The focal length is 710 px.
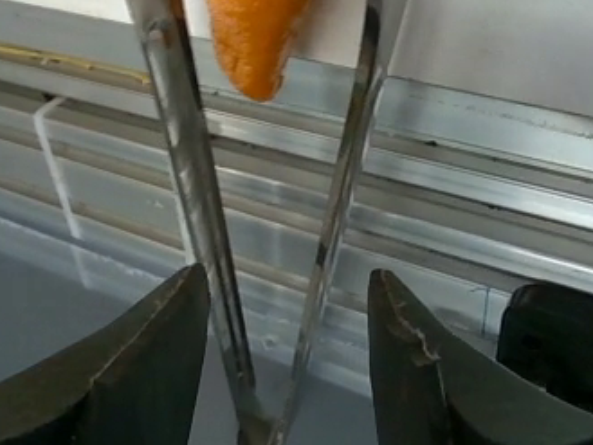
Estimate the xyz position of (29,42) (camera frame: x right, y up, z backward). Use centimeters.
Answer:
(-10.8, 7.3, -28.6)

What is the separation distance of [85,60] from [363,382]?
16.4cm

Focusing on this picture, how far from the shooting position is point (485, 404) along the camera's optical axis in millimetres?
78

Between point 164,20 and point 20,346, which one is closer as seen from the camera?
point 164,20

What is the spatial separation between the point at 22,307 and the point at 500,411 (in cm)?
36.5

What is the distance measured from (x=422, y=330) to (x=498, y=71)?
0.092 metres

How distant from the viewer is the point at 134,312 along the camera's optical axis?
0.113 meters

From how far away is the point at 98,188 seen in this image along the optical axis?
297mm

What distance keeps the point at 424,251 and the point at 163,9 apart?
0.112 m

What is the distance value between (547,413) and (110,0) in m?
0.199

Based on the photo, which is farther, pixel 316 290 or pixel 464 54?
pixel 316 290

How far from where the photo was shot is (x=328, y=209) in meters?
0.221

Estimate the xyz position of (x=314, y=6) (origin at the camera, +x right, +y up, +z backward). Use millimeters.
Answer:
(5, 59, -190)

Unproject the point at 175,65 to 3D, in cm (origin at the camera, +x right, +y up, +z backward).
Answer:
(-3.1, 4.0, -18.1)

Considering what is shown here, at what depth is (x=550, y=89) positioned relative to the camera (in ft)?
0.554

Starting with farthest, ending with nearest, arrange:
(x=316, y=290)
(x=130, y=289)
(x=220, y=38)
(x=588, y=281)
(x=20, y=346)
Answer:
(x=20, y=346), (x=130, y=289), (x=316, y=290), (x=588, y=281), (x=220, y=38)

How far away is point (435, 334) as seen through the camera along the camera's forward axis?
0.343ft

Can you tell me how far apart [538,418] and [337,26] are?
5.45 inches

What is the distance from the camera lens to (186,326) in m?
0.125

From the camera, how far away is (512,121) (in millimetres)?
194

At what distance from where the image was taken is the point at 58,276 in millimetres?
353

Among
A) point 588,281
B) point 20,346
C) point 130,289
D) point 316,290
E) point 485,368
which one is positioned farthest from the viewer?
point 20,346

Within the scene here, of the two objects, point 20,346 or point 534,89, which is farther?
point 20,346
